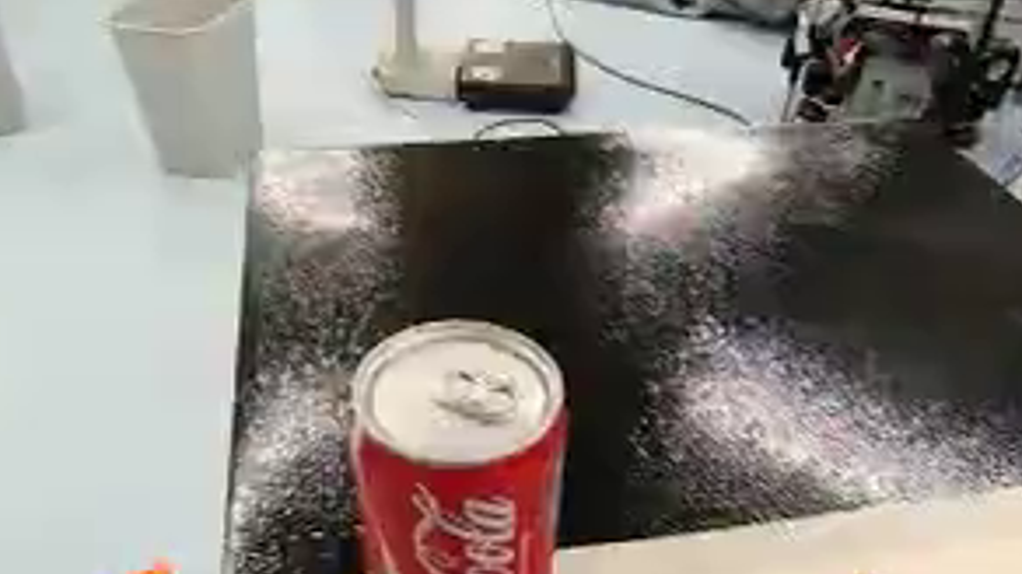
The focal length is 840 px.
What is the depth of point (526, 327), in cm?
41.8
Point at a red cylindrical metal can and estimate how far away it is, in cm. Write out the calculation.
Pixel: (463, 505)
Endpoints: (358, 500), (558, 500)
Span in the image = 558 - 358 = 200 px
Real span ≈ 5.8 cm
Depth = focal length · real span / span in the image = 840 · 5.8 / 200 = 24.4 cm
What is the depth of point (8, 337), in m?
1.61
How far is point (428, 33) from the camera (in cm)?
295.1
